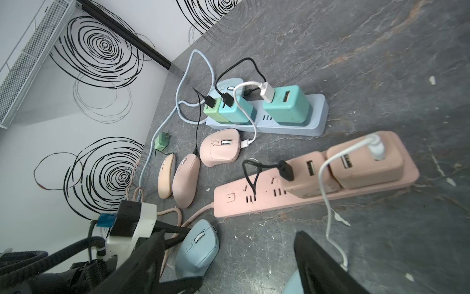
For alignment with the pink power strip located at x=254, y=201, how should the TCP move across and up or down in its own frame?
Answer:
1.2 inches right, 2.6 inches down
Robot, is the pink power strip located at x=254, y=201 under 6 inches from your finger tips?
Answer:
Yes
